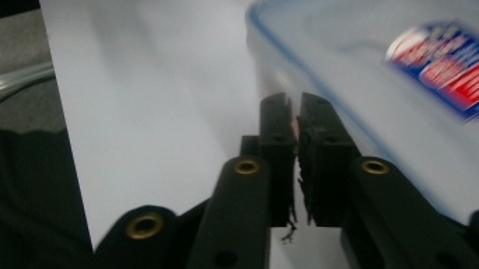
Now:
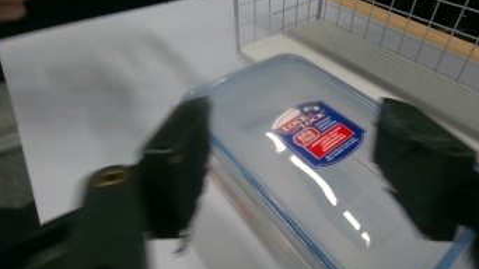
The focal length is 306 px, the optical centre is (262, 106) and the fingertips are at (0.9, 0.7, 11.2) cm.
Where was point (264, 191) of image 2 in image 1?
[384, 151]
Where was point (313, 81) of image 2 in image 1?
out of view
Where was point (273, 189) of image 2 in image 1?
[399, 152]
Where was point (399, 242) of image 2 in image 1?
out of view
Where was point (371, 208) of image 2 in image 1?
out of view
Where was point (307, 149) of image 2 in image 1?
[444, 93]
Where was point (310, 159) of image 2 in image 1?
[450, 109]
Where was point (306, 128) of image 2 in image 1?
[439, 59]
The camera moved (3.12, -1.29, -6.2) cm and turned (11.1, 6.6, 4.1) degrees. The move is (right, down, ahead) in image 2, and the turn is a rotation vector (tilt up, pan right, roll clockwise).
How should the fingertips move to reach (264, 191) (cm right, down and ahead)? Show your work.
Match in image 1: (384, 151)
Lens distortion: small
With the camera's turn undone = (384, 151) rotated by (-11.1, -6.6, -4.1) degrees = (354, 203)
Parallax in x = 354 - 264 = 90 px
Pixels from centre = 354 - 262 = 92 px
Depth = (focal length · move right - pixels from centre · move ahead) / parallax = (306 · 3.12 - 92 · (-6.2)) / 90 = (954.72 - (-570.4)) / 90 = 1525.12 / 90 = 16.9 cm
Right of the camera = (x - centre x) · depth / focal length = (264 - 262) · 16.9 / 306 = 0.1 cm
Down from the camera = (y - centre y) · depth / focal length = (191 - 106) · 16.9 / 306 = 4.7 cm
From the fingertips = (right, down, depth) - fingertips = (0.1, 4.7, 16.9) - (0.9, 0.7, 11.2) = (-0.8, 4.0, 5.7) cm
If I closed now, would that point be between the fingertips? no
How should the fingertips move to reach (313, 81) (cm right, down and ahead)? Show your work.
Match in image 1: out of view, so can't triangulate
Depth by eye ≈ 24.6 cm
Right of the camera = (x - centre x) · depth / focal length = (313 - 262) · 24.6 / 306 = 4.1 cm
Down from the camera = (y - centre y) · depth / focal length = (81 - 106) · 24.6 / 306 = -2.0 cm
From the fingertips = (right, down, depth) - fingertips = (4.1, -2.0, 24.6) - (0.9, 0.7, 11.2) = (3.2, -2.7, 13.4) cm
If I closed now, would that point be between the fingertips? no
